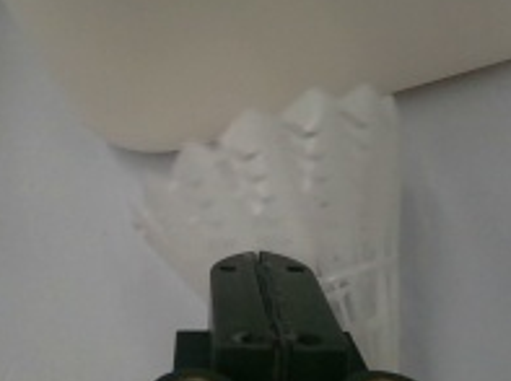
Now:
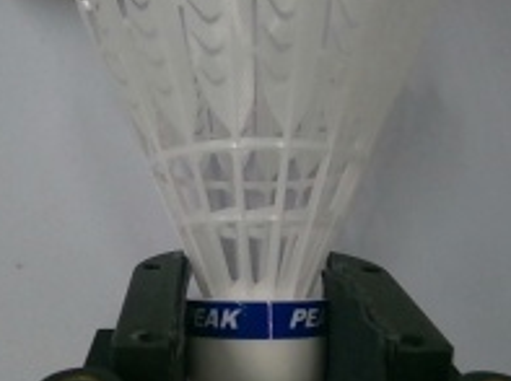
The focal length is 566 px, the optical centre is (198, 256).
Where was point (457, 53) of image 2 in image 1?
[500, 150]
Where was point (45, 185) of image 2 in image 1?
[174, 315]
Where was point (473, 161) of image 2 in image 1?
out of view
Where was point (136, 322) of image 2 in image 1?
on the gripper
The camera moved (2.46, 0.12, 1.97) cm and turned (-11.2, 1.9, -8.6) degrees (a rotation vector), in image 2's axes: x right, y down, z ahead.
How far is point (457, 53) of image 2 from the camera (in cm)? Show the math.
Same point in image 1: (500, 150)
Lens distortion: small
With the camera's turn undone = (500, 150) rotated by (11.2, -1.9, 8.6) degrees = (512, 81)
Shift in x = 512 − 457 = 55 px
Pixels from centre = 512 − 198 = 314 px
Depth = (focal length × move right − pixels from centre × move ahead) / shift = (566 × 2.46 − 314 × 1.97) / 55 = (1392.36 − 618.58) / 55 = 773.78 / 55 = 14.1 cm
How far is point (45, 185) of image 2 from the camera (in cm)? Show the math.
Same point in image 1: (174, 315)
Lens distortion: small
With the camera's turn undone = (174, 315) rotated by (11.2, -1.9, 8.6) degrees = (155, 199)
Shift in x = 155 − 45 = 110 px
Pixels from centre = 155 − 198 = -43 px
Depth = (focal length × move right − pixels from centre × move ahead) / shift = (566 × 2.46 − (-43) × 1.97) / 110 = (1392.36 − (-84.71)) / 110 = 1477.07 / 110 = 13.4 cm
